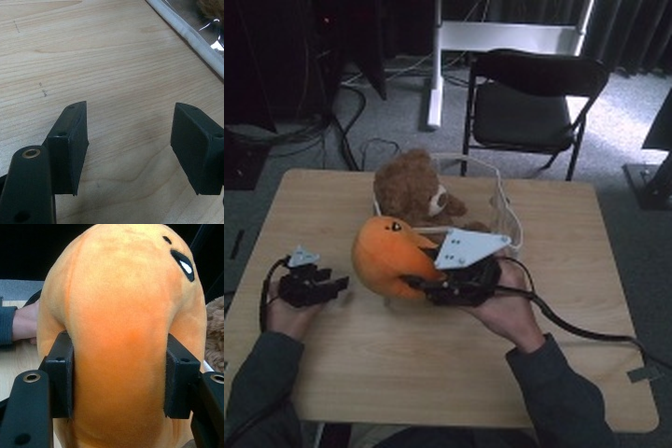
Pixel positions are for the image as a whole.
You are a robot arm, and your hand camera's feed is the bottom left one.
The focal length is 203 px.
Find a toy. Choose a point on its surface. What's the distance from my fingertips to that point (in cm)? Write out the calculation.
Where the fingertips would meet: at (109, 351), depth ≈ 11.2 cm
Toy: at (120, 322), depth ≈ 7.9 cm
Ahead = object depth - fingertip depth = 7.9 - 11.2 = -3.3 cm
Right of the fingertips ≈ 0.2 cm
Down from the fingertips ≈ -1.4 cm
Straight-line distance = √(ahead² + right² + down²) = √((-3.3)² + 0.2² + (-1.4)²) = 3.6 cm
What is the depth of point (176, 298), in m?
0.09
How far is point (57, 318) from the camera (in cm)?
9.8
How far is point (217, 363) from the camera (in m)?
0.19
